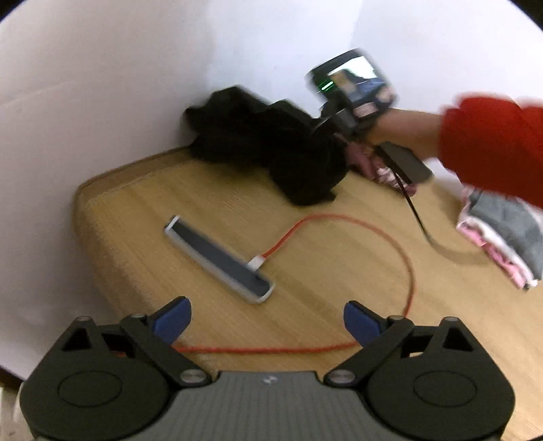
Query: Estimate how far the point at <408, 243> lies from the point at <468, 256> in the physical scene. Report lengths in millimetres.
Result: 159 mm.
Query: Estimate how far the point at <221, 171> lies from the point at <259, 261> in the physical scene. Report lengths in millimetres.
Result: 170 mm.
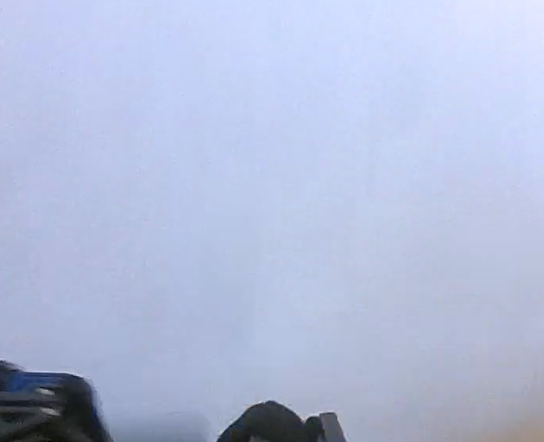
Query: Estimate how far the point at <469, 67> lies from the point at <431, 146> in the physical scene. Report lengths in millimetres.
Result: 109 mm.
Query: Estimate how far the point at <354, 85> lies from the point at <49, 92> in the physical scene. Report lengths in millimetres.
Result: 408 mm.
